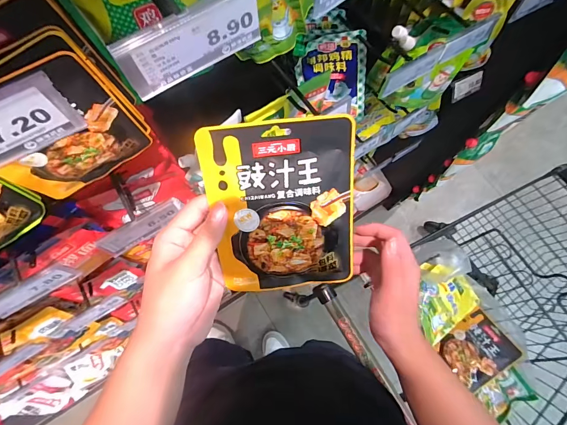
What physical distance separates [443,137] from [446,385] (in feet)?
3.095

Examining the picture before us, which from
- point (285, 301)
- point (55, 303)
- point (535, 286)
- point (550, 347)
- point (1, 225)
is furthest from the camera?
point (285, 301)

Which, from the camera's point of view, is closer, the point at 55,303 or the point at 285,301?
the point at 55,303

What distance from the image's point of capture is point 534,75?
615mm

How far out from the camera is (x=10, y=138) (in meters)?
0.199

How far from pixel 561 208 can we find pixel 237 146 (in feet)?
3.426

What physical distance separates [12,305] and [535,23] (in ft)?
3.060

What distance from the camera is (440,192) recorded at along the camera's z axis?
1576mm

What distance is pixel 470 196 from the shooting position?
1.588m

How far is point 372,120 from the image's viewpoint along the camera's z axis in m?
0.802

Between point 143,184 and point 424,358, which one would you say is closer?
point 424,358

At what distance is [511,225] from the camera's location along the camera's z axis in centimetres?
107.7

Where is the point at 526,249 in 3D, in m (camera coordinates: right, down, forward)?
(0.779, 0.117, 1.072)

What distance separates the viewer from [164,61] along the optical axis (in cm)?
21.5

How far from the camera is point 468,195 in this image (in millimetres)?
1589

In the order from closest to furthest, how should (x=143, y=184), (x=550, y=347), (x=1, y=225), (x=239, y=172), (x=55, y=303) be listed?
(x=239, y=172), (x=1, y=225), (x=143, y=184), (x=55, y=303), (x=550, y=347)

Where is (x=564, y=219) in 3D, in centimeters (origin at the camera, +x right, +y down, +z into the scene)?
(79.0, 1.8, 93.6)

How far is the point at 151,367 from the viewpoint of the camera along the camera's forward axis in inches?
10.71

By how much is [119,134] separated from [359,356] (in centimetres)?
47.8

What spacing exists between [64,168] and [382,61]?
0.576m

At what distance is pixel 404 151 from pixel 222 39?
2.861 feet

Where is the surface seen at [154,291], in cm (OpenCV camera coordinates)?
(-10.5, 6.4, 26.8)

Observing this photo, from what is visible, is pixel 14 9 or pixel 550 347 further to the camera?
pixel 550 347
